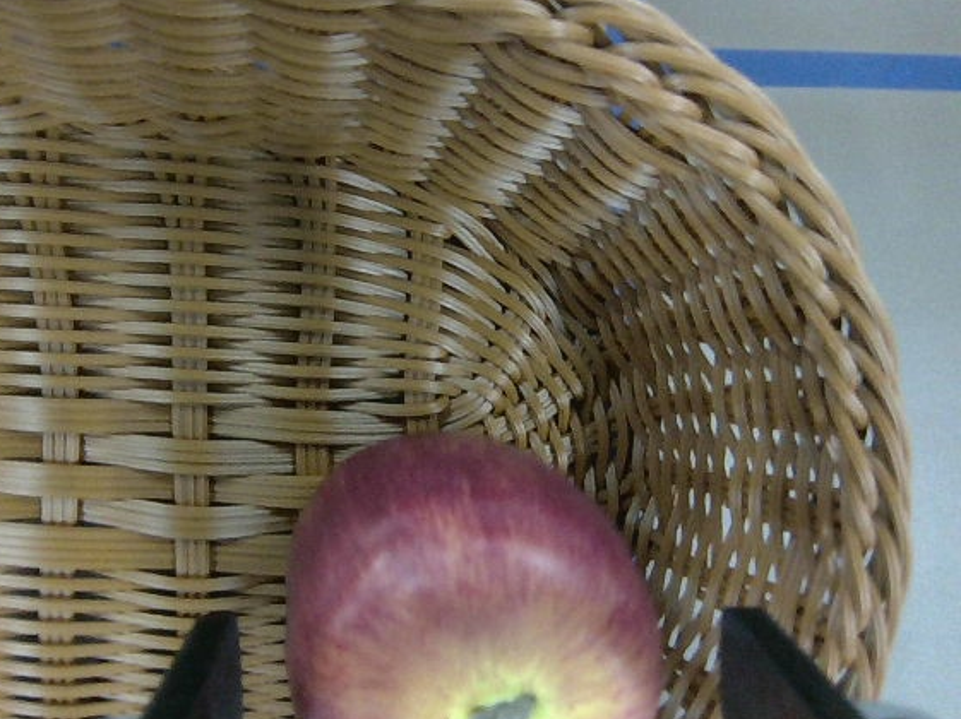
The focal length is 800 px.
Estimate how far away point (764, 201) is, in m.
0.16
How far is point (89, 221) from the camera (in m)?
0.19
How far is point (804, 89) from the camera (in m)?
0.23
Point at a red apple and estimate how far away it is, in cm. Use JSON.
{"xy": [471, 617], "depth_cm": 15.4}
